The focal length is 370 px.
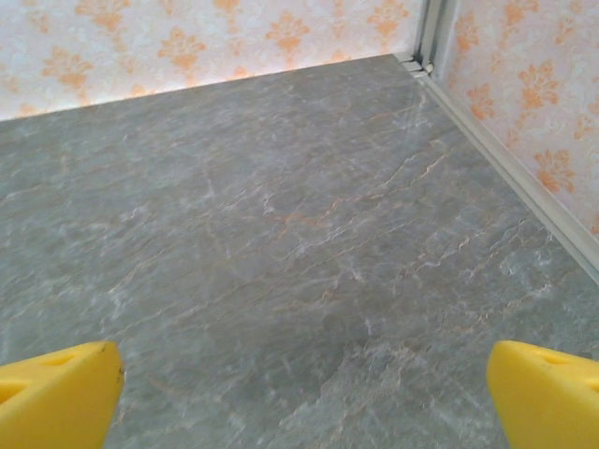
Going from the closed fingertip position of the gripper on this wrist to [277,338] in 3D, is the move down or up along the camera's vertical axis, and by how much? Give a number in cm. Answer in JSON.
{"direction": "down", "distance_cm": 4.6}

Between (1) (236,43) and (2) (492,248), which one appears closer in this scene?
(2) (492,248)

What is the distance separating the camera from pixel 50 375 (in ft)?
0.24

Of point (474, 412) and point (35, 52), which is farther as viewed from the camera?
point (35, 52)

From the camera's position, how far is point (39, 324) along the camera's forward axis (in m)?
0.27

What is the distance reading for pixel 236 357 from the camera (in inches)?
9.70

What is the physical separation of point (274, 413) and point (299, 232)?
142mm

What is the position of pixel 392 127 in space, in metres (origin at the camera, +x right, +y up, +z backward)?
(0.099, 0.104, -0.404)

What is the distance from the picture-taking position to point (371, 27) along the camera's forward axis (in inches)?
20.23

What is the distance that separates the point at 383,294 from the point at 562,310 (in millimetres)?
125

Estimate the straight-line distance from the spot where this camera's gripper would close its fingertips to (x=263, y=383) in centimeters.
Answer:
16.0

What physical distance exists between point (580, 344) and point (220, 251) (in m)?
0.27

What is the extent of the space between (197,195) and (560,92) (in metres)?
0.37

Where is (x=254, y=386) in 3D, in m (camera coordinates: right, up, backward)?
(-0.032, -0.106, -0.233)

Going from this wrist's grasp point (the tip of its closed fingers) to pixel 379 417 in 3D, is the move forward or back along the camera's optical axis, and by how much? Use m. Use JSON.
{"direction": "forward", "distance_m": 0.125}

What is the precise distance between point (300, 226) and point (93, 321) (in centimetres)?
17.6

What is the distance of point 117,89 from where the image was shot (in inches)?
19.15

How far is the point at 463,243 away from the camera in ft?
0.98

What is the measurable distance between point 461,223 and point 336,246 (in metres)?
0.11

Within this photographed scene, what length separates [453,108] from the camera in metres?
0.42

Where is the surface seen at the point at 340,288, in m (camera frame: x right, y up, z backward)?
(0.028, -0.051, -0.277)

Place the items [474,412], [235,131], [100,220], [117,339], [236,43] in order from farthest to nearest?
[236,43], [235,131], [100,220], [117,339], [474,412]

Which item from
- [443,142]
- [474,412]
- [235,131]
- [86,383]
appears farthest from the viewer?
[235,131]

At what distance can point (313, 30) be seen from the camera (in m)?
0.50

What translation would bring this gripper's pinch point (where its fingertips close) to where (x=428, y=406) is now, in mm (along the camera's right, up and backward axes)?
(76, -77, -128)

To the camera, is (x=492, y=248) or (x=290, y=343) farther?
(x=492, y=248)

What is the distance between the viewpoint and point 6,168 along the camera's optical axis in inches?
15.39
